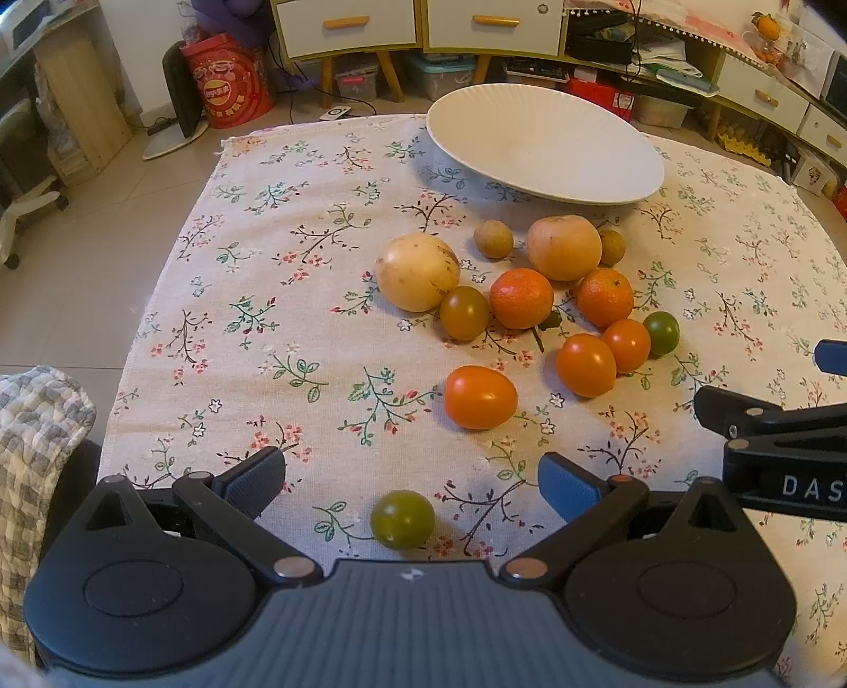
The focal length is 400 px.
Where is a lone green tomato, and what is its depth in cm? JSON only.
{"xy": [403, 519], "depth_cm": 16.4}
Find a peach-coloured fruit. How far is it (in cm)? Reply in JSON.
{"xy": [564, 247], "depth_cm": 22.4}
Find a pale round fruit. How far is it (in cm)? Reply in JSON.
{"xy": [417, 273], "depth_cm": 22.0}
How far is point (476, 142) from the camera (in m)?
0.304
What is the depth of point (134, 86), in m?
1.009
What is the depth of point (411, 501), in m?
0.170
